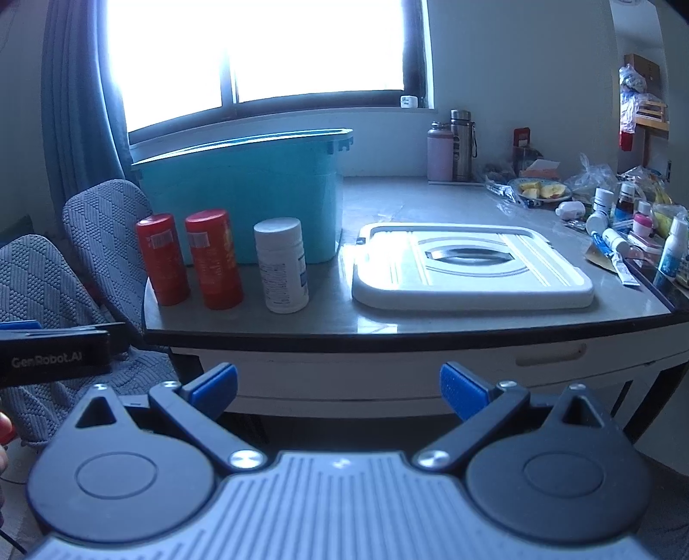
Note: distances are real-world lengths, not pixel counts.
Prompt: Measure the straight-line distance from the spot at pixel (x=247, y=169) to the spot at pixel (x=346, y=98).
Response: 877 mm

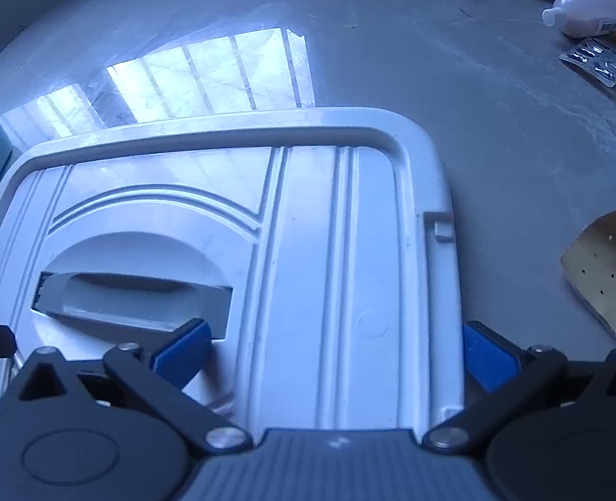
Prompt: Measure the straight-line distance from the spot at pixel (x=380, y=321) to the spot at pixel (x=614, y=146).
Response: 196 mm

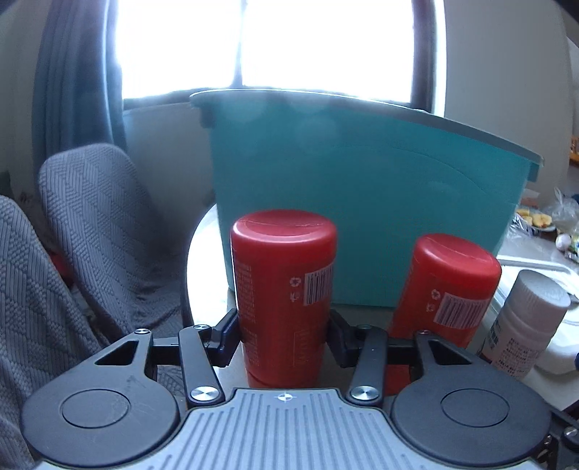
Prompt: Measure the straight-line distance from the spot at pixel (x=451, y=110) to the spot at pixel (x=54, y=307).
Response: 1249 mm

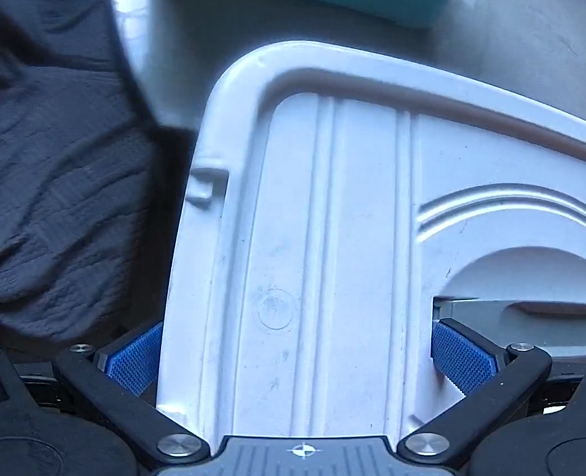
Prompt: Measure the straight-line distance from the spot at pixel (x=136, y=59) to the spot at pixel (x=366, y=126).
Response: 249 mm

